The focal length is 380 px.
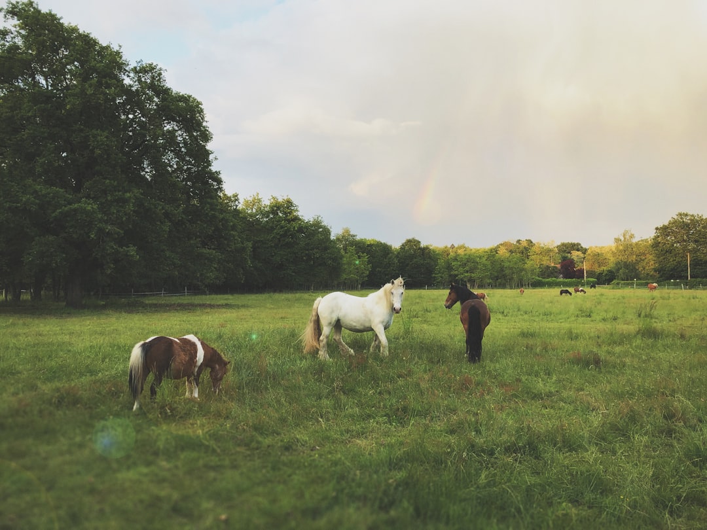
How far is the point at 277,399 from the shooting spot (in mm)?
5891

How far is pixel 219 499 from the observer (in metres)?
2.18

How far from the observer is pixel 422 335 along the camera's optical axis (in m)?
12.7

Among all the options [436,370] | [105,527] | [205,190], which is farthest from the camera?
[205,190]

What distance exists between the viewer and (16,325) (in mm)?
14164

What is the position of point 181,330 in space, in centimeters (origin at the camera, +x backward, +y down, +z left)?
(-1366, 236, 616)

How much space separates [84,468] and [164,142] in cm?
2745

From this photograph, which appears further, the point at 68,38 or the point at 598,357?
the point at 68,38

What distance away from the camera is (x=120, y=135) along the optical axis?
77.2ft

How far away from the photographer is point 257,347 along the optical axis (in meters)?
9.66

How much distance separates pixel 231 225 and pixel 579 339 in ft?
86.0

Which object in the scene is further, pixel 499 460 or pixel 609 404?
pixel 609 404

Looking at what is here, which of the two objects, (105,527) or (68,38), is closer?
(105,527)

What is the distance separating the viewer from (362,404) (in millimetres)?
6227

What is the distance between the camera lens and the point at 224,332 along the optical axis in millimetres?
12680

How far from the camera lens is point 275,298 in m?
39.9

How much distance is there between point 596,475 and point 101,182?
1003 inches

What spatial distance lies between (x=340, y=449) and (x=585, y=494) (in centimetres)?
270

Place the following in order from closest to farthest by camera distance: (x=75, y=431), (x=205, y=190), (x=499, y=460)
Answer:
1. (x=75, y=431)
2. (x=499, y=460)
3. (x=205, y=190)

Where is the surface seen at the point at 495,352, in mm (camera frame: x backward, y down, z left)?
(-10578, 2424, -3932)

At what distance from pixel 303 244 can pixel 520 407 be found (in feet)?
174

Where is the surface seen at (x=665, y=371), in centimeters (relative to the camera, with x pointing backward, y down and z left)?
(-859, 240, -702)

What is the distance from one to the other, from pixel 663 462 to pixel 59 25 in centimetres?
3193
